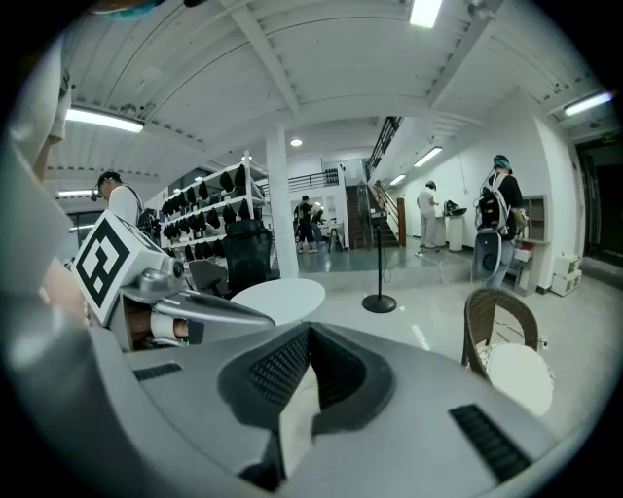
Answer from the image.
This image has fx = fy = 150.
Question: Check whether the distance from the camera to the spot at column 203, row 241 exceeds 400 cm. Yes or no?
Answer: no

